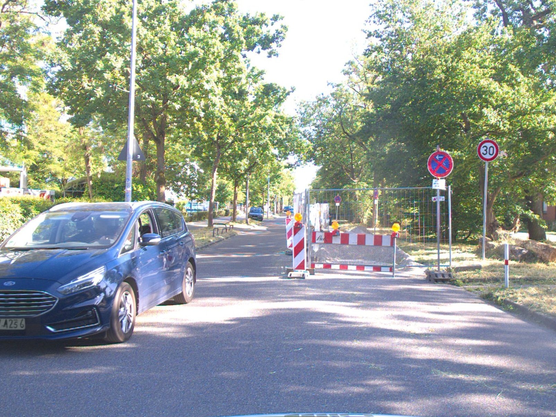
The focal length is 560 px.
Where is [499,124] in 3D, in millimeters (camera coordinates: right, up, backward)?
(7653, 2768, -19099)

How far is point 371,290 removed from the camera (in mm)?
10868

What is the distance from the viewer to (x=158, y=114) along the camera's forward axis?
22.4 meters

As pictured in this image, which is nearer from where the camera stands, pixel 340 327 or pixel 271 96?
pixel 340 327

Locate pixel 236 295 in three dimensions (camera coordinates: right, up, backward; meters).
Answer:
(-0.76, -1.51, -10.30)

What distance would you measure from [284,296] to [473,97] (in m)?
12.7

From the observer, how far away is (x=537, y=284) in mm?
11720

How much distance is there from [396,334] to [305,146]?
41.7m

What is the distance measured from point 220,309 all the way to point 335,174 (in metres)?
57.6

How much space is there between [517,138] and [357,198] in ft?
107

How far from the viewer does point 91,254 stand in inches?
274

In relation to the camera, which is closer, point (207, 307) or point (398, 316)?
point (398, 316)

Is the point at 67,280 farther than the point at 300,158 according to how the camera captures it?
No

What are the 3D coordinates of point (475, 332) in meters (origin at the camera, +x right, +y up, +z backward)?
(2.56, -1.53, -7.20)

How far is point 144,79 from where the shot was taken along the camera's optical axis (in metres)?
20.1

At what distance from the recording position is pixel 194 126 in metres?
24.8

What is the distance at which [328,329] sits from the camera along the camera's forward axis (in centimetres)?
728

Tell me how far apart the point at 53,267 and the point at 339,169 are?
5719cm

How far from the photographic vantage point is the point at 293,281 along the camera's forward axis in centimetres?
1220

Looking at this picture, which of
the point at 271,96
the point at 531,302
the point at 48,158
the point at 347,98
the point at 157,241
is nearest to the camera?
the point at 157,241

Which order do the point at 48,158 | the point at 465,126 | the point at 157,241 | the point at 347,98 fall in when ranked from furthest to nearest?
the point at 48,158
the point at 347,98
the point at 465,126
the point at 157,241

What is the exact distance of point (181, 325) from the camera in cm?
773

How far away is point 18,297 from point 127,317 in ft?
3.95
